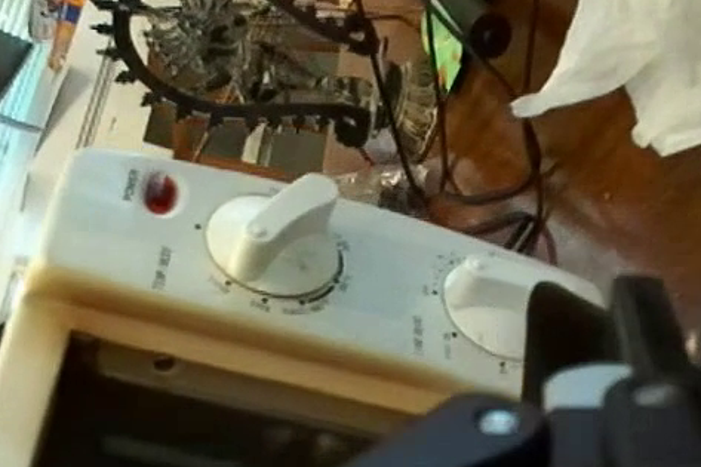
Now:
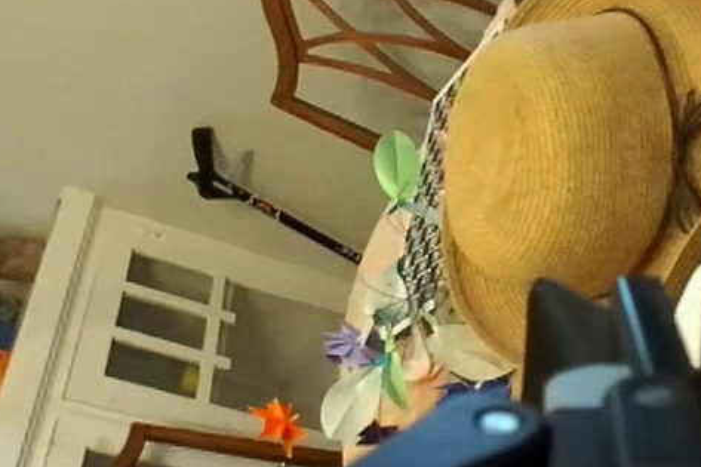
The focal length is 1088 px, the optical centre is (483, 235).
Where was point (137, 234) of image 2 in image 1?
out of view
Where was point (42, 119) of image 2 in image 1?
out of view
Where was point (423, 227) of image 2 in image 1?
out of view
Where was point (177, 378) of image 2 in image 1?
out of view
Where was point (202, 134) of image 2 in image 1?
out of view
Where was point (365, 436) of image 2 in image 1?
out of view
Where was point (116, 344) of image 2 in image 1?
out of view
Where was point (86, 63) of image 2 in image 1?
out of view
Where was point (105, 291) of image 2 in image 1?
out of view
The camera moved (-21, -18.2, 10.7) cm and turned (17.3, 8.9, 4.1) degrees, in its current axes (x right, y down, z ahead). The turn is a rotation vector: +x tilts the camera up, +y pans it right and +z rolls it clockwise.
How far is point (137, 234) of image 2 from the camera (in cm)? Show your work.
Same point in image 1: out of view, so can't triangulate
Depth by eye ~ 239.4 cm
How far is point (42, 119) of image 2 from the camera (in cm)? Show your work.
Same point in image 1: out of view, so can't triangulate
Depth by eye ~ 220.6 cm
